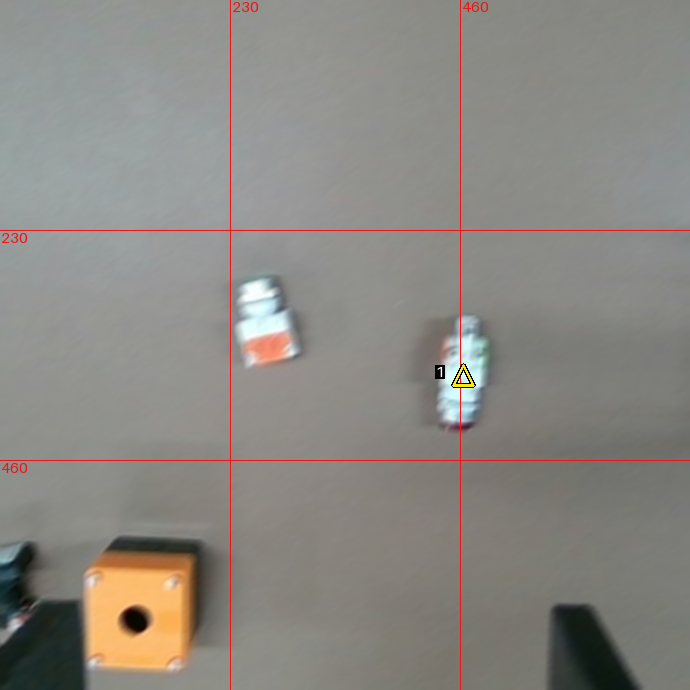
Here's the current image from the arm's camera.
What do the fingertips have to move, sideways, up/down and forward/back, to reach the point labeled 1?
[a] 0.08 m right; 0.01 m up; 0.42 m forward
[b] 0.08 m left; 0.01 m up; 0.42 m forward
[a] 0.08 m right; 0.01 m up; 0.42 m forward
